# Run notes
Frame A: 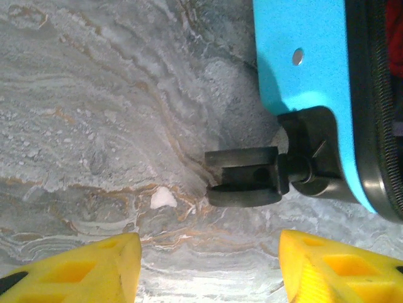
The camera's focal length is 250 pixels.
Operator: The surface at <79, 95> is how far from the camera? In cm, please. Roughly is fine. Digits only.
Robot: 18
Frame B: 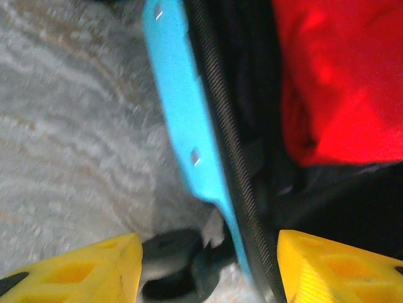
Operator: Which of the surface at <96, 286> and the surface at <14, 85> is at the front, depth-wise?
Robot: surface at <96, 286>
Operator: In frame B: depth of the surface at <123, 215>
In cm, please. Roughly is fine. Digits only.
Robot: 21
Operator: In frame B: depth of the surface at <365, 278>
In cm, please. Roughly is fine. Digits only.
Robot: 6
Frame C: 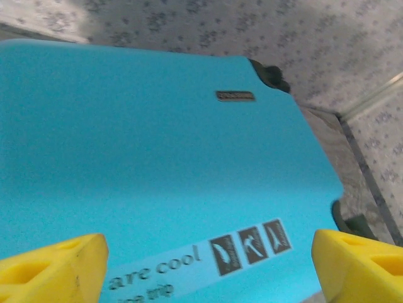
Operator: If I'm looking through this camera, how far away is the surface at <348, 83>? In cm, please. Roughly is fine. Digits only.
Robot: 74
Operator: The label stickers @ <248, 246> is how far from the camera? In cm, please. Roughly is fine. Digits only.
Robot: 20
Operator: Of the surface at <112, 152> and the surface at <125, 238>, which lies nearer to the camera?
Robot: surface at <125, 238>
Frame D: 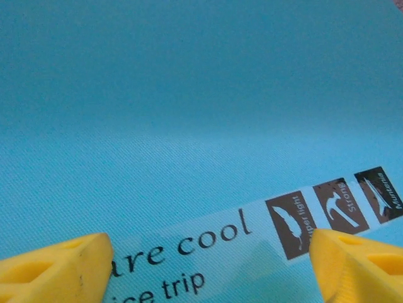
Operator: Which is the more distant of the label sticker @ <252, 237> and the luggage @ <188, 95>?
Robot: luggage
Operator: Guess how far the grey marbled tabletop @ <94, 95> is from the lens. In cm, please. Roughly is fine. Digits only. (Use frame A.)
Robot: 18
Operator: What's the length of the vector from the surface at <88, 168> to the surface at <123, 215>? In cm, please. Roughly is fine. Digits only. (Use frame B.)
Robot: 5
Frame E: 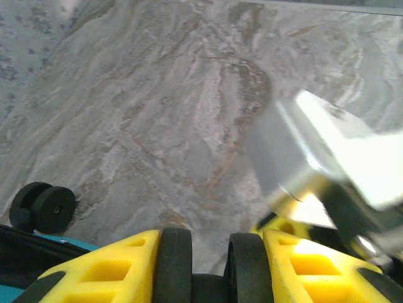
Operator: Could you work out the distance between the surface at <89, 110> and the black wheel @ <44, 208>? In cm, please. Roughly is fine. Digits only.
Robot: 17
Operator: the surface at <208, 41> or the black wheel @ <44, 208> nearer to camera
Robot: black wheel @ <44, 208>
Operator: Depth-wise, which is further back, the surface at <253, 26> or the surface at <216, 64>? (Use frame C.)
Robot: surface at <253, 26>
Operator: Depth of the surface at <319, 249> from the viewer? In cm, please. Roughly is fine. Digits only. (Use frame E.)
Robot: 7
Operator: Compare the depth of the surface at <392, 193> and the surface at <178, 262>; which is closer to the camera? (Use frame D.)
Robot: surface at <178, 262>
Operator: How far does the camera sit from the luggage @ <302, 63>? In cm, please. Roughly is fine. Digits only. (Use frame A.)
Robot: 16
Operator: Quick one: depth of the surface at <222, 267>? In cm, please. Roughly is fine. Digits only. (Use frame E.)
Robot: 27
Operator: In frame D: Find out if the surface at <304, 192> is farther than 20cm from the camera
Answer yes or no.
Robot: no
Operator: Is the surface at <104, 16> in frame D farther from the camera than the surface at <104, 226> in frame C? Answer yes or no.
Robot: no
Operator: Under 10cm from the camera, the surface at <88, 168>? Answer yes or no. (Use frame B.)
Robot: no
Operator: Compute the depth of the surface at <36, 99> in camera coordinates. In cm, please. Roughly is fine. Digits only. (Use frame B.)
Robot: 19
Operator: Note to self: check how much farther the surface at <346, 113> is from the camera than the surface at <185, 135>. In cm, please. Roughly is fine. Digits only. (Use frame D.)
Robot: 3
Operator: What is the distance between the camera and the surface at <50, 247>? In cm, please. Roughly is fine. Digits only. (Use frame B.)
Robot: 19
